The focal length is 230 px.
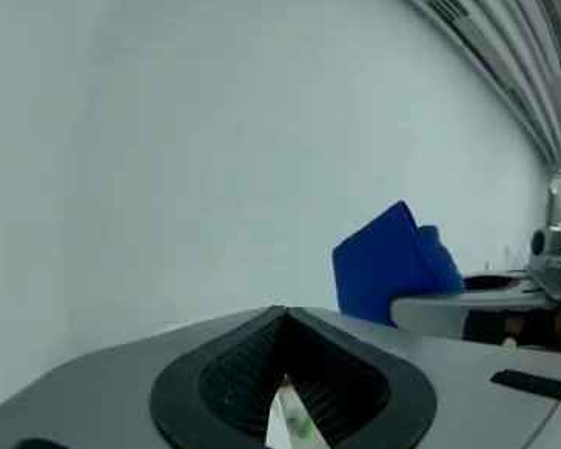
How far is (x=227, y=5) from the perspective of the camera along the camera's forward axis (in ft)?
2.505

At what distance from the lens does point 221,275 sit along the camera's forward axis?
102.8 centimetres

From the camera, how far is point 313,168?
43.08 inches

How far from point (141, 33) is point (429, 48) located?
184.4 cm

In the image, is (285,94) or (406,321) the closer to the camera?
(406,321)

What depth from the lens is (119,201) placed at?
80.1cm

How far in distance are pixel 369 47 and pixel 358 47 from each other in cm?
8.7

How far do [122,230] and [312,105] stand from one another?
1009 millimetres

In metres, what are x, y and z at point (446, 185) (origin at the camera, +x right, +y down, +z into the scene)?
(1.247, -0.262, 1.513)

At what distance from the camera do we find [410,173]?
4.427 feet

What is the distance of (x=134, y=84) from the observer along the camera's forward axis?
72.3 cm

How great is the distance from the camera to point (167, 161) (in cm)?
84.6

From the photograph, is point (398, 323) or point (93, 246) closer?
point (398, 323)

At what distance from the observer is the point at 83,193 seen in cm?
73.5

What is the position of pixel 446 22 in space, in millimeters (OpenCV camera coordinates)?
(1345, -1569, 1197)

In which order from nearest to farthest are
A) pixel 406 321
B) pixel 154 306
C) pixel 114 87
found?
pixel 406 321 < pixel 114 87 < pixel 154 306

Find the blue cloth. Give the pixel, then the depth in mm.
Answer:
[393,259], 165 mm

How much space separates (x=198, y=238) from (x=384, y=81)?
1334 mm
